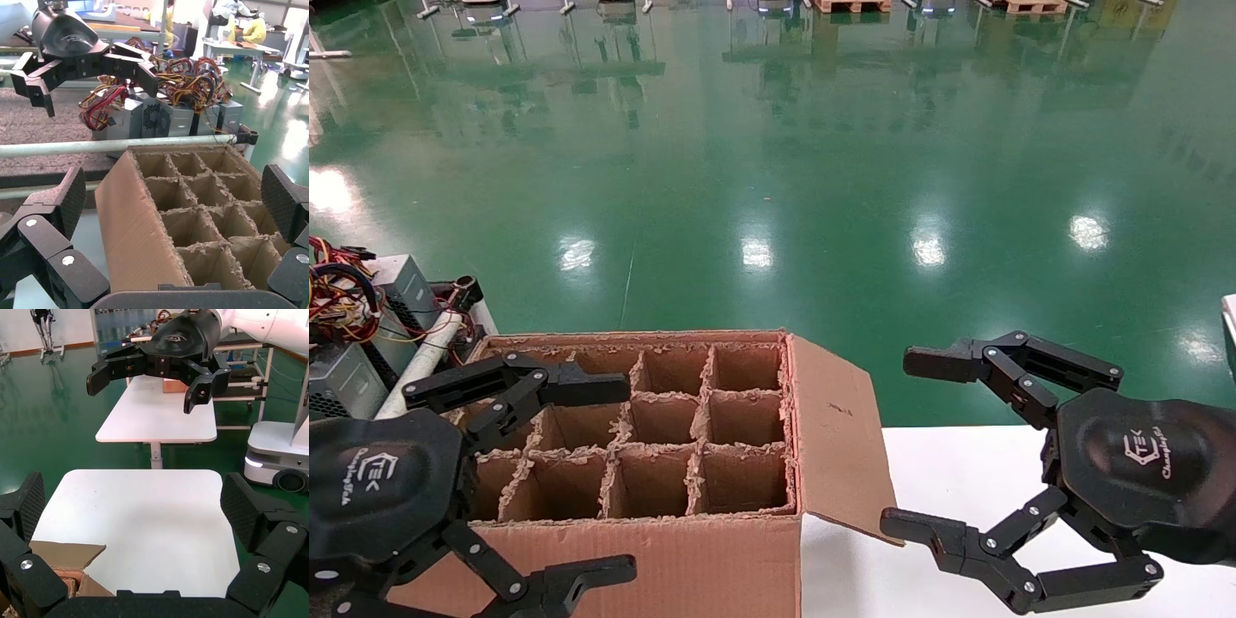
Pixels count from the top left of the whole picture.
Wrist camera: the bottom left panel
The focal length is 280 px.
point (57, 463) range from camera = 1.94 meters.
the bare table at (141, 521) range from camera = 0.80 meters.
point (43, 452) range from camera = 2.05 meters.
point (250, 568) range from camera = 0.09 meters.
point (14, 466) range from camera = 1.90 meters.
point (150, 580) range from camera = 0.65 meters.
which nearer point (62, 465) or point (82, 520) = Point (82, 520).
